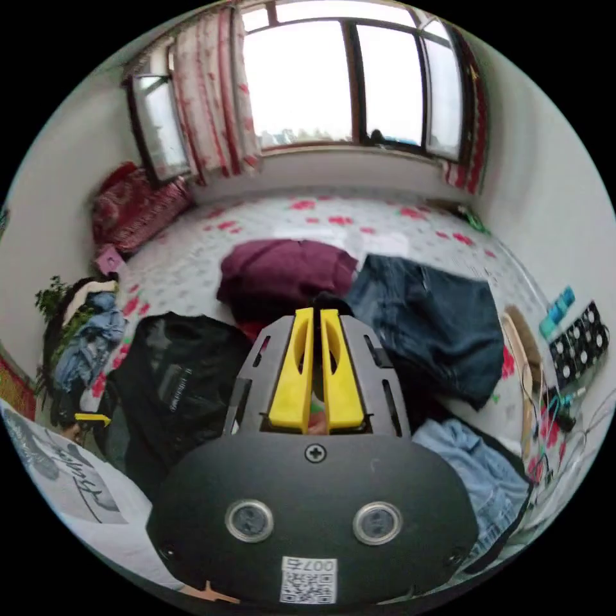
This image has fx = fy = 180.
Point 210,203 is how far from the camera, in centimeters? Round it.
138 cm

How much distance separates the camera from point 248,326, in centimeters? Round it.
48 cm

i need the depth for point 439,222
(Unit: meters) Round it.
0.89 m

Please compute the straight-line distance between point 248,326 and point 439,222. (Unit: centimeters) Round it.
127 cm

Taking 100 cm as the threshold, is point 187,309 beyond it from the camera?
No

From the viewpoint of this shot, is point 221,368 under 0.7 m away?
Yes

